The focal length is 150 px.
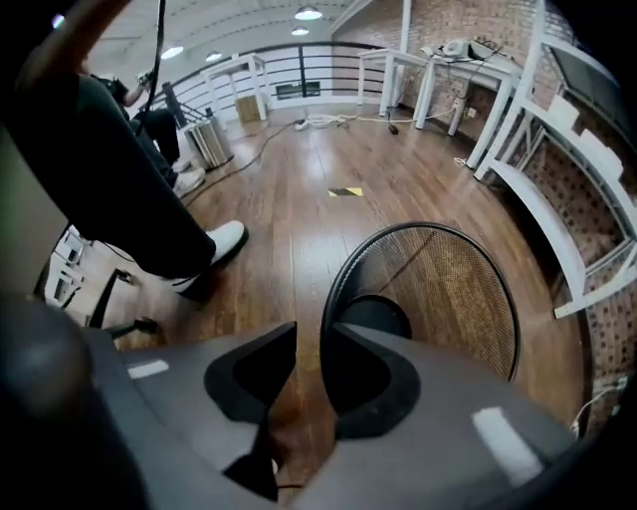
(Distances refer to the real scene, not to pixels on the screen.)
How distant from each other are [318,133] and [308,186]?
678 mm

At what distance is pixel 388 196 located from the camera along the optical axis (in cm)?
52.5

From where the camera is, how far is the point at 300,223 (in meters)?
0.469

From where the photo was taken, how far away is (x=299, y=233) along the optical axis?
1.470 ft

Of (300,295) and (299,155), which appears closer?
(300,295)

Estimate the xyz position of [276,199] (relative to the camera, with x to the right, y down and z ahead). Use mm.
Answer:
(-156, -197, 538)

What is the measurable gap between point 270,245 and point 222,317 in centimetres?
23.4

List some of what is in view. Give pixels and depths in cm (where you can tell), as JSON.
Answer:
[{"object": "wastebasket", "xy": [458, 290]}, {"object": "floor", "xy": [300, 180], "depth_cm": 59.6}]

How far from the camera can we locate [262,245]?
1.418 ft

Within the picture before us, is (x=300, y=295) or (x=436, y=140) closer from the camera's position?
(x=300, y=295)

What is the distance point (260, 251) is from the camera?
421 millimetres

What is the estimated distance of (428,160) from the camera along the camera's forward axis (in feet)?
2.318

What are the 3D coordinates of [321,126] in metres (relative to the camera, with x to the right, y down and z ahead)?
(0.034, -1.040, 1.029)

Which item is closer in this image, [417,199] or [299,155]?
[417,199]

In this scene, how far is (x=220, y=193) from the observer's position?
60.0 centimetres

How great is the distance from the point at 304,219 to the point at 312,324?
31.2cm

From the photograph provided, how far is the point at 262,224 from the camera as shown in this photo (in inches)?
18.75

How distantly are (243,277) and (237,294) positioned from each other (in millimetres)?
48
